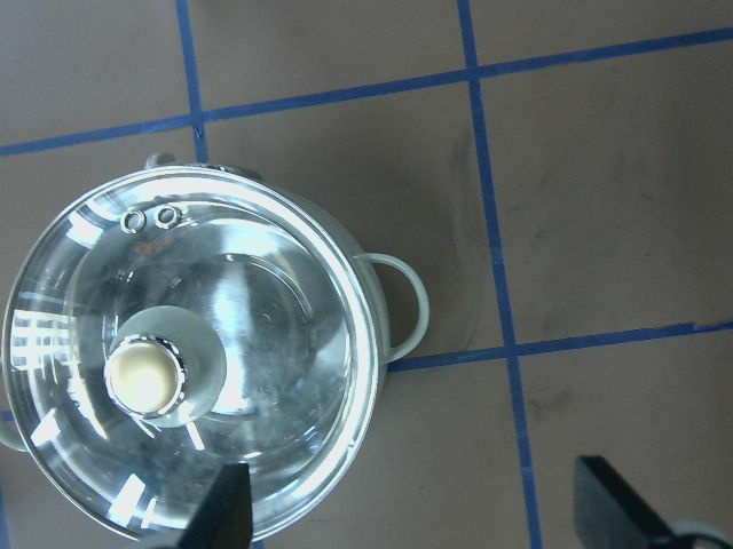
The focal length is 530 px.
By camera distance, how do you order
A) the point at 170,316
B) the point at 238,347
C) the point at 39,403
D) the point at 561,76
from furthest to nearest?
1. the point at 561,76
2. the point at 238,347
3. the point at 39,403
4. the point at 170,316

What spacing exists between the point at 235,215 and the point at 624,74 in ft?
1.100

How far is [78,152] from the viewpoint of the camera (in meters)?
0.470

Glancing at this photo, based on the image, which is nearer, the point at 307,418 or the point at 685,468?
the point at 307,418

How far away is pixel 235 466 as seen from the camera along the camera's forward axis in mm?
140

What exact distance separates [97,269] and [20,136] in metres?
0.204

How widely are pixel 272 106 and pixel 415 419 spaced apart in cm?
29.7

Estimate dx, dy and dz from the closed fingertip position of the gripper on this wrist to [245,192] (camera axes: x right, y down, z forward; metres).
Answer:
(-0.089, -0.108, 0.164)

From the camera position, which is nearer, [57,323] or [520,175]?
[57,323]

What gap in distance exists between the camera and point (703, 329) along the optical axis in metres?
0.439

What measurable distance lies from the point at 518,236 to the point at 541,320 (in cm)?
7.4

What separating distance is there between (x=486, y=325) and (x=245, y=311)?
0.655 feet

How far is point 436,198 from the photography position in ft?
1.477

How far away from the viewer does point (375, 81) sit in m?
0.450

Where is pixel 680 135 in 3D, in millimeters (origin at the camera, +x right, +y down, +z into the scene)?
(253, -112, 435)

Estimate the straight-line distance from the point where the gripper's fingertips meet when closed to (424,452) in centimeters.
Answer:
31.5

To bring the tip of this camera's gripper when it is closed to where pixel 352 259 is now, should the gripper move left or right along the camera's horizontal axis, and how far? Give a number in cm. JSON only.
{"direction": "left", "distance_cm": 2.4}

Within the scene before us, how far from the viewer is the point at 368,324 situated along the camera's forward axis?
325mm

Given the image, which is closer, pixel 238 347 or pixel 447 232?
pixel 238 347

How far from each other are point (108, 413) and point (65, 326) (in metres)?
0.069

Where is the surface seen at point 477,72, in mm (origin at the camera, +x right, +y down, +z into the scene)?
(87, -167, 445)

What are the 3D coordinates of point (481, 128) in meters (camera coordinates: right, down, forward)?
(0.091, -0.120, 0.446)

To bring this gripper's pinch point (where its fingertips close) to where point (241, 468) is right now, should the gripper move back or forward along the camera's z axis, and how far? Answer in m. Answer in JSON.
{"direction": "back", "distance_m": 0.020}

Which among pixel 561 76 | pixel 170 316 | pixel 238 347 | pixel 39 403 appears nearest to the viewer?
pixel 170 316

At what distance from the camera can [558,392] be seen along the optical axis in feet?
1.470

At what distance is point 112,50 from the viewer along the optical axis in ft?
1.524

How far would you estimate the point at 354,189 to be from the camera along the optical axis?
1.491 ft
